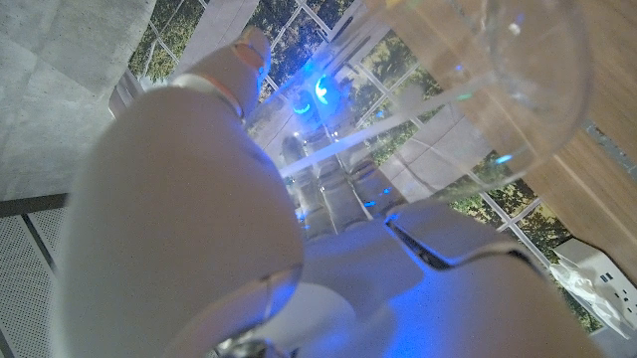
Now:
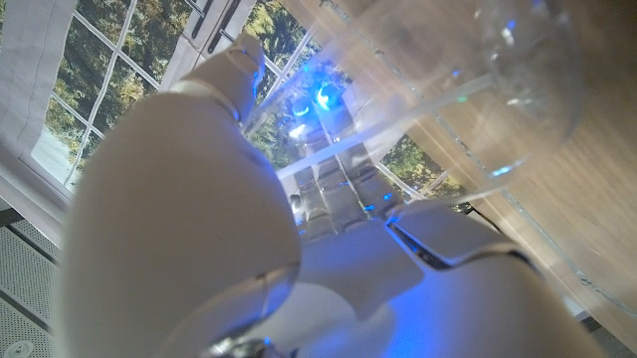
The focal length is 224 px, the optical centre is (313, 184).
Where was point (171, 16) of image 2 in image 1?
[305, 45]
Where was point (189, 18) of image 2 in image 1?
[319, 46]
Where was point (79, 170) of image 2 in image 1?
hidden
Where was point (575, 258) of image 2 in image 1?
out of view
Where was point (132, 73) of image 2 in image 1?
[265, 83]
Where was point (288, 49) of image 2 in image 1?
[396, 73]
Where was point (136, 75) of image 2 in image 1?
[268, 85]
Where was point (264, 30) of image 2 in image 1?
[378, 57]
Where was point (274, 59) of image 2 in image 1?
[382, 80]
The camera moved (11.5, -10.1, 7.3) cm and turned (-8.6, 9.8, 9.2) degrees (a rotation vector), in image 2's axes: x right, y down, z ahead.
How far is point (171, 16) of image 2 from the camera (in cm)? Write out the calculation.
Same point in image 1: (305, 45)
Lens distortion: small, but non-square pixels can throw off triangulation
Estimated depth: about 46.9 cm
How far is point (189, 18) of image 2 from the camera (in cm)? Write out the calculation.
Same point in image 1: (319, 46)
Lens distortion: small, but non-square pixels can throw off triangulation
Estimated depth: about 46.4 cm
